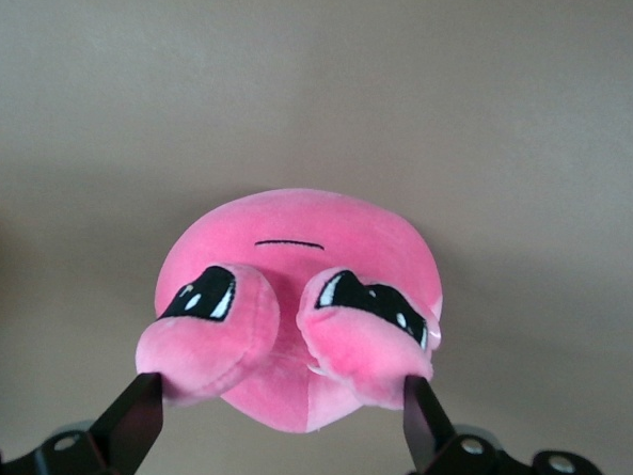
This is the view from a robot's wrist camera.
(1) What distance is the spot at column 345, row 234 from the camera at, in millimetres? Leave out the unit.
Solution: 210
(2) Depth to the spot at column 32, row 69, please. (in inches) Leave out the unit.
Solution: 12.7
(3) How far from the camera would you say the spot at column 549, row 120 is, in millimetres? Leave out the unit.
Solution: 299
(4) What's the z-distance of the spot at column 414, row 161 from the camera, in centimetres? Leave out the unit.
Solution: 31.2
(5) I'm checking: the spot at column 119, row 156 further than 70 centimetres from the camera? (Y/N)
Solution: N.
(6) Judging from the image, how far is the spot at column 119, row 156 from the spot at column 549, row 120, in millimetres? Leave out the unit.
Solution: 331
